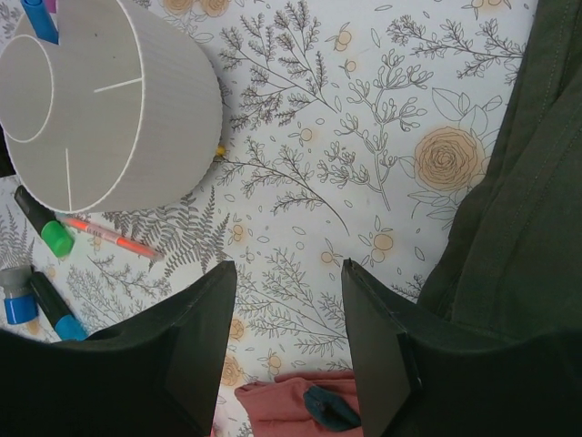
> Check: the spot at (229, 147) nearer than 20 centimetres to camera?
no
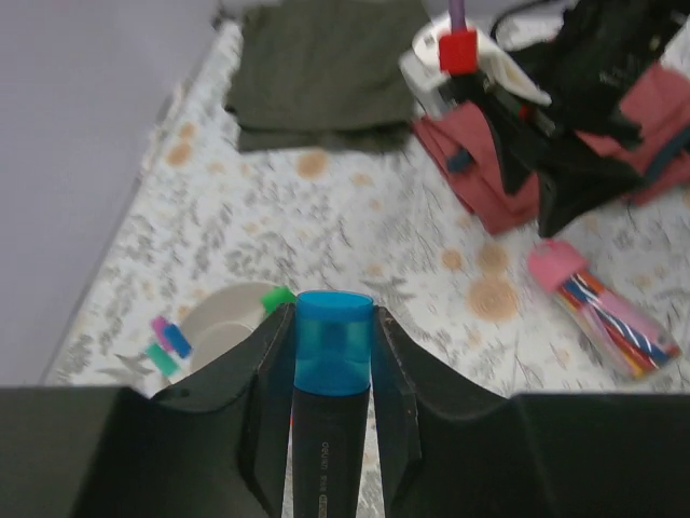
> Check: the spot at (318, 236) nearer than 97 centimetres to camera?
yes
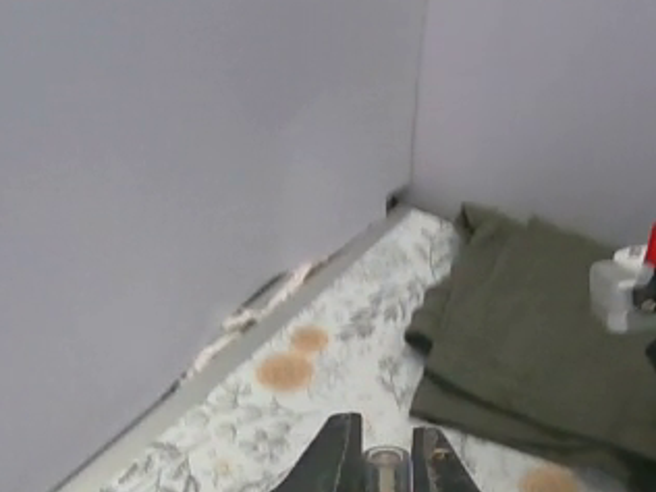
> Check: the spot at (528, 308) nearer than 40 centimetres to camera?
no
